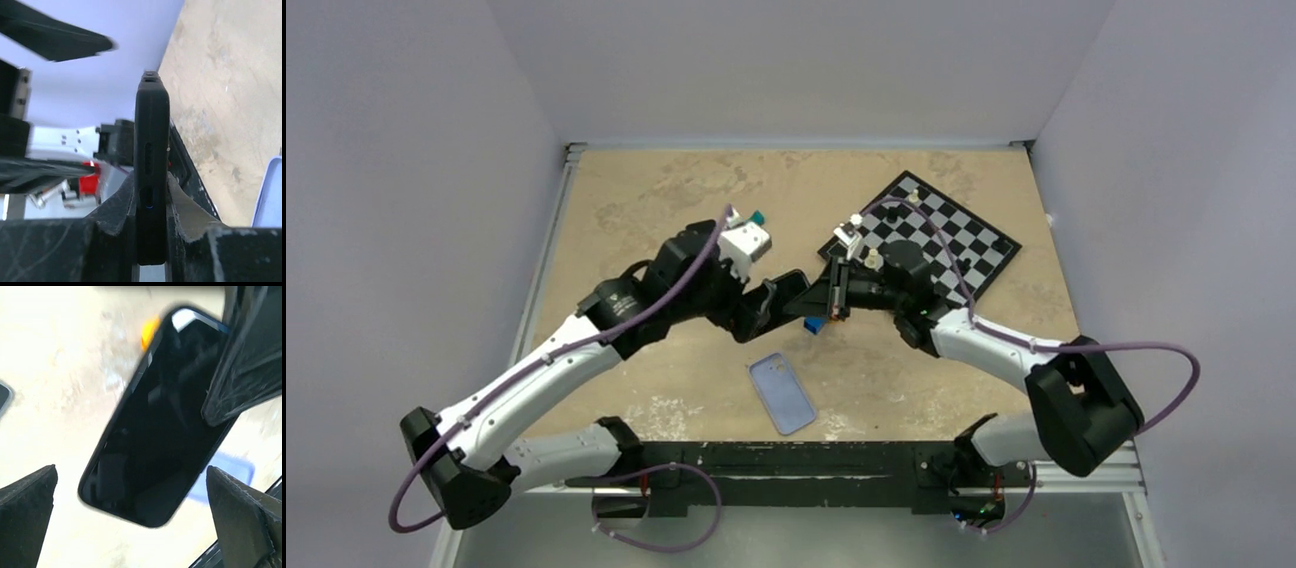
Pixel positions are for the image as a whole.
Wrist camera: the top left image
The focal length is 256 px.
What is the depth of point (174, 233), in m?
0.070
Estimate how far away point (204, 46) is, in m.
0.474
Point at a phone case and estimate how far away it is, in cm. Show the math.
Position in the image: (152, 129)
Opposite edges: (134, 167), (167, 168)
Size in the image = sqrt((167 - 134)^2 + (168 - 167)^2) = 33 px
Physical size: about 1.2 cm
Distance from the camera = focal length * physical size / size in the image = 256 * 1.2 / 33 = 9.3 cm
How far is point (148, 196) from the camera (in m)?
0.093
